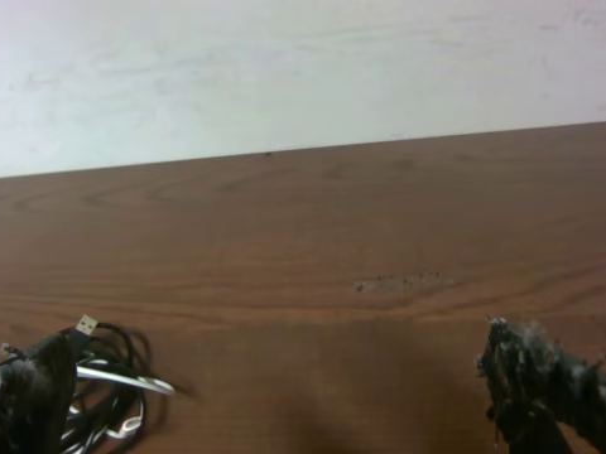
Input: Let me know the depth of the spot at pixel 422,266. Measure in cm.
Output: 37.2
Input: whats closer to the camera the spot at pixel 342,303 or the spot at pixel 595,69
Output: spot at pixel 342,303
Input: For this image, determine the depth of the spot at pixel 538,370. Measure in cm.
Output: 8.0
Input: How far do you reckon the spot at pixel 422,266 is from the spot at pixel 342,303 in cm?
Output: 8.3
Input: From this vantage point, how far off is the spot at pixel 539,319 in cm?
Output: 31.3
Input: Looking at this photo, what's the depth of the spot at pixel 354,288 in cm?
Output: 35.6
